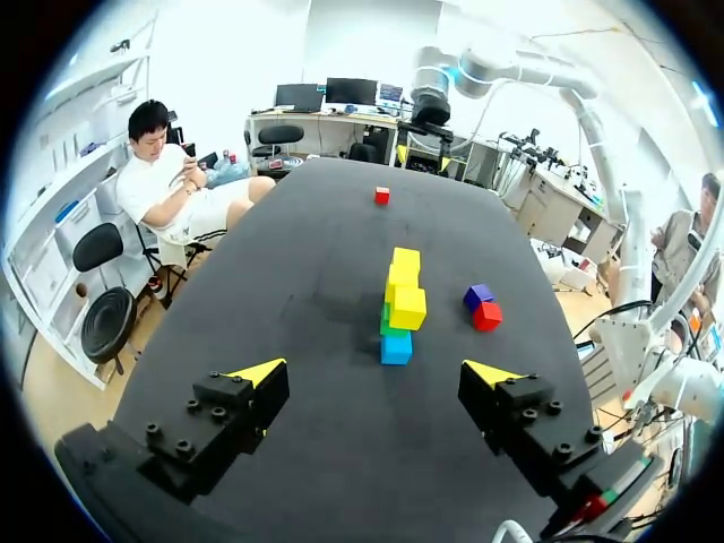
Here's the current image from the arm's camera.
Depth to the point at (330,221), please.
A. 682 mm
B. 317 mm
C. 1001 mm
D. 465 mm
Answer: D. 465 mm
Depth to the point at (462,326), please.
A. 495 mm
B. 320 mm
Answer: B. 320 mm
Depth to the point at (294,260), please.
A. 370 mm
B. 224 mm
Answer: A. 370 mm
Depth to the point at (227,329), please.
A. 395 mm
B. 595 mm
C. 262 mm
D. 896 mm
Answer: C. 262 mm
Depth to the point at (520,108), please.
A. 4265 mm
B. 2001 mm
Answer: B. 2001 mm
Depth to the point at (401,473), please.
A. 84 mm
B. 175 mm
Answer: B. 175 mm
